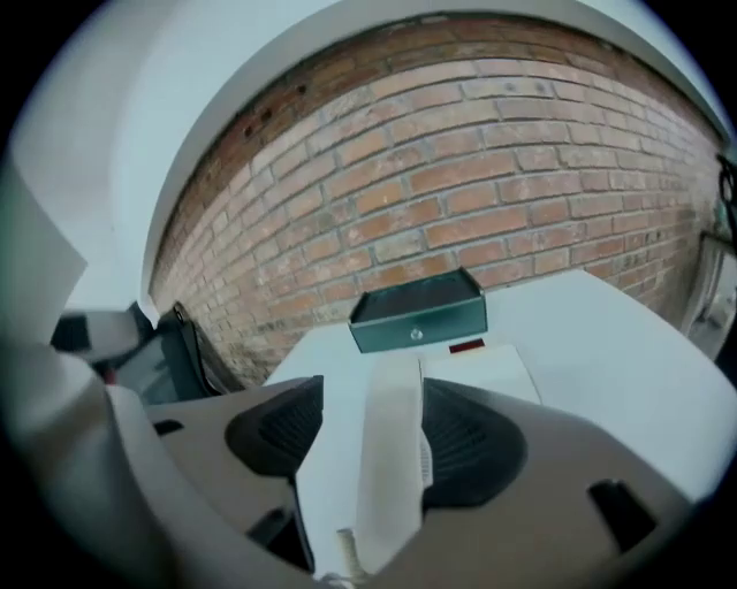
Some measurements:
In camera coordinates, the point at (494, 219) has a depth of 310 millimetres.
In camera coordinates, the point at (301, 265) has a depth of 470 millimetres.
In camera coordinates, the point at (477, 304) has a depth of 250 millimetres.
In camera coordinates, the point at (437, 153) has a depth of 286 millimetres.
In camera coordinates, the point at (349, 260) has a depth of 430 millimetres.
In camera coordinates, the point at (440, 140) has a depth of 273 millimetres.
